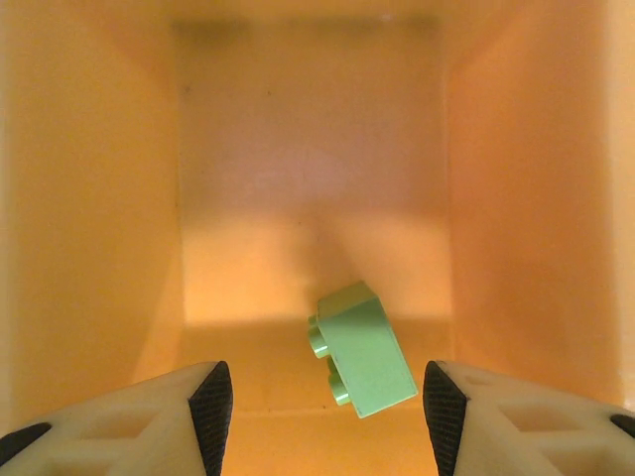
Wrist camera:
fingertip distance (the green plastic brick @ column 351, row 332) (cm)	2.7
